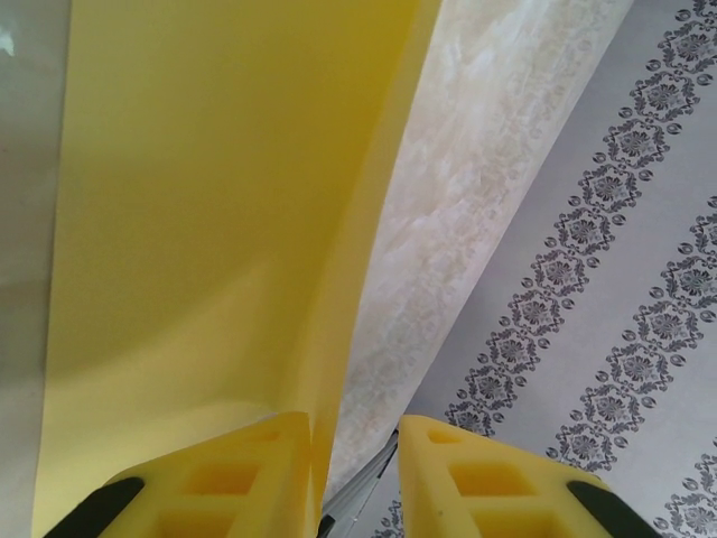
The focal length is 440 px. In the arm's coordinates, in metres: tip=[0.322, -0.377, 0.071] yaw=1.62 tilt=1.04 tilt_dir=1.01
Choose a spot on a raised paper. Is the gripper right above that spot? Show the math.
Raised paper: pixel (202, 202)
Going straight down, the gripper lands at: (194, 312)
Error right in the image ≈ 0.014 m
Error up in the image ≈ 0.025 m
Image right, in the arm's axes = (cos(yaw), sin(yaw)) = (cos(1.62), sin(1.62)) = (-0.049, 0.999)
Image up, in the arm's axes = (-sin(yaw), cos(yaw)) = (-0.999, -0.049)
Move = error right × image right + error up × image up = 0.014 × (-0.049, 0.999) + 0.025 × (-0.999, -0.049) = (-0.026, 0.013) m
Target = tip + move = (0.322, -0.377) + (-0.026, 0.013) = (0.296, -0.364) m
Distance to move = √((-0.026)² + 0.013²) = 0.029 m
Lined up (within 0.02 m)? 0.029 ≥ 0.02, so no
